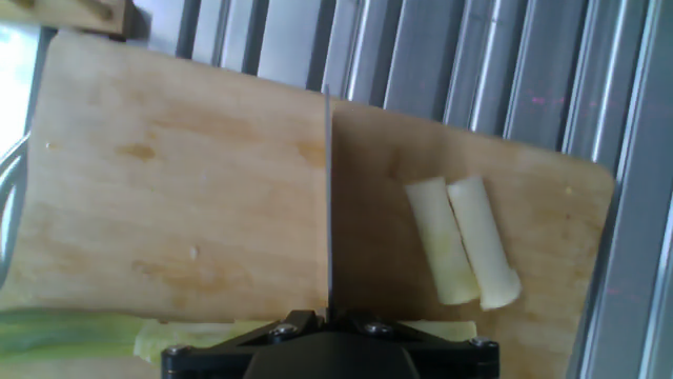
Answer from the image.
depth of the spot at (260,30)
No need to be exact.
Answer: Roughly 28 centimetres
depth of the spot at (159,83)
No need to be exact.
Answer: Roughly 28 centimetres
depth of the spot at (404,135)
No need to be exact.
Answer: Roughly 28 centimetres
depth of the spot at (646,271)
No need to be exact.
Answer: Roughly 29 centimetres
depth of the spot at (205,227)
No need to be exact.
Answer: Roughly 28 centimetres
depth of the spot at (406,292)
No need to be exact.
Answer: Roughly 28 centimetres
